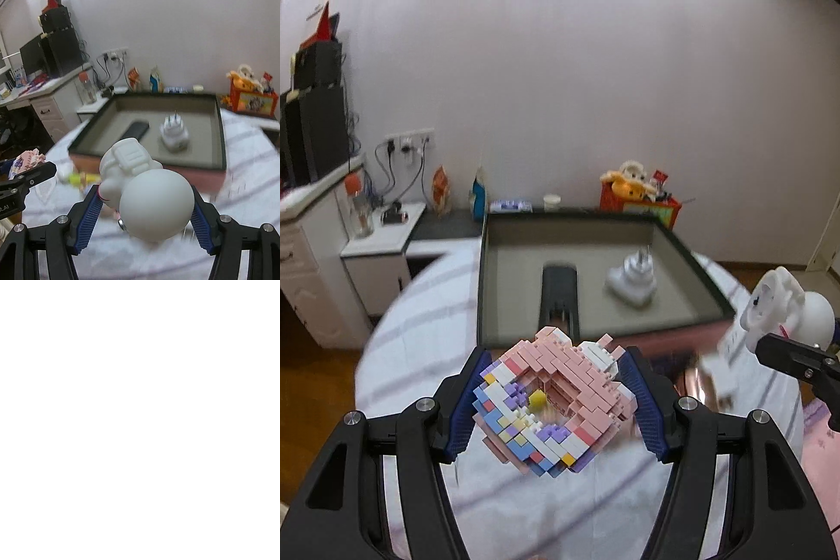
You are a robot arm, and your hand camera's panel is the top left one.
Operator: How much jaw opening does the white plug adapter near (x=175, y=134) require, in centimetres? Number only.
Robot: 5.3
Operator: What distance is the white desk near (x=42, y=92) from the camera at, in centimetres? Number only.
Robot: 89.6
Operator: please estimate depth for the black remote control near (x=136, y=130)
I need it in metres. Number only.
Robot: 0.359
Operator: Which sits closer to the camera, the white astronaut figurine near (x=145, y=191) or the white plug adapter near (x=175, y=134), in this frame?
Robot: white astronaut figurine
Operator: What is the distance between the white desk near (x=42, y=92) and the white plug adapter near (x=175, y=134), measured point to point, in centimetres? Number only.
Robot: 102.8
